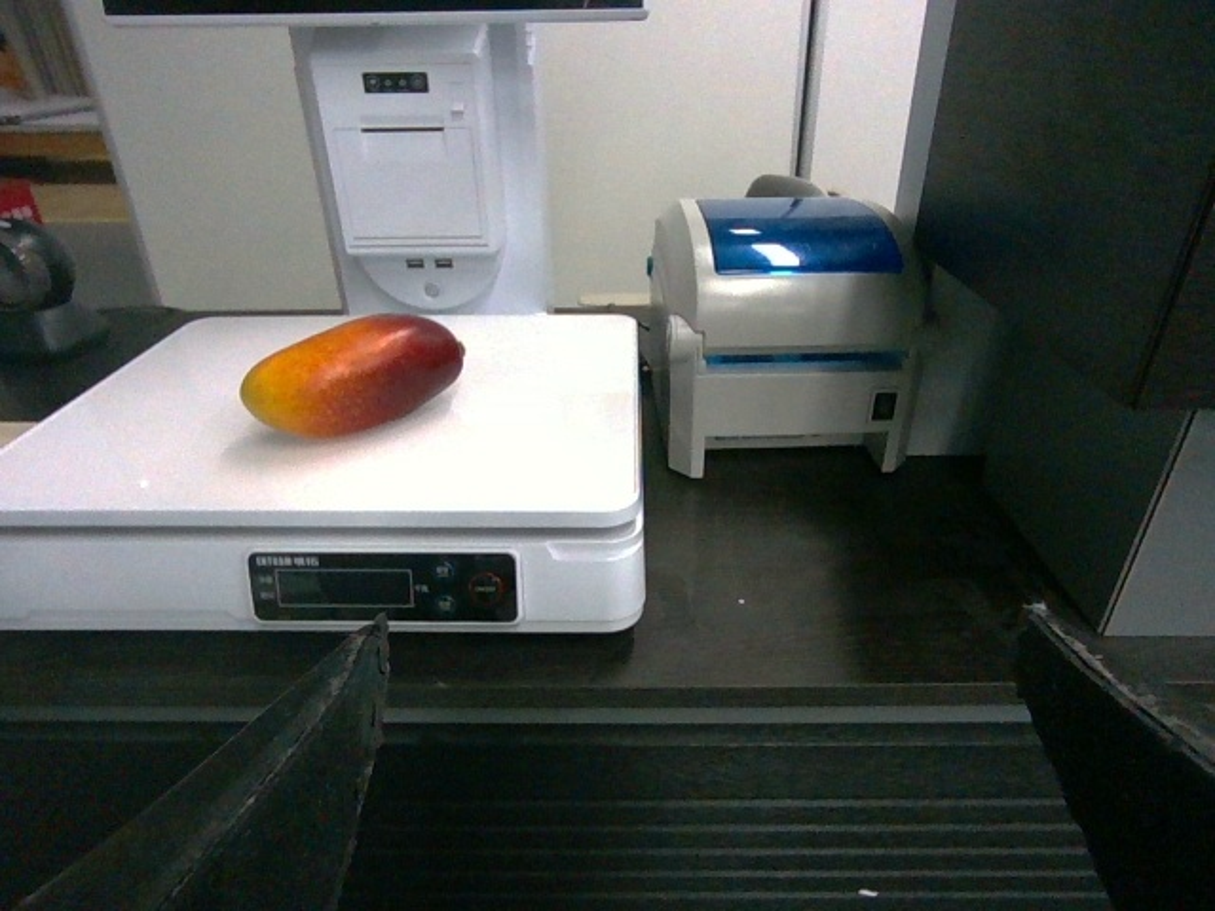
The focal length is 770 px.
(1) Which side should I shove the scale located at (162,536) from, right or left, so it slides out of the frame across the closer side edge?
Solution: right
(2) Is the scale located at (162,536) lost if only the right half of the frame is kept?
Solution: yes
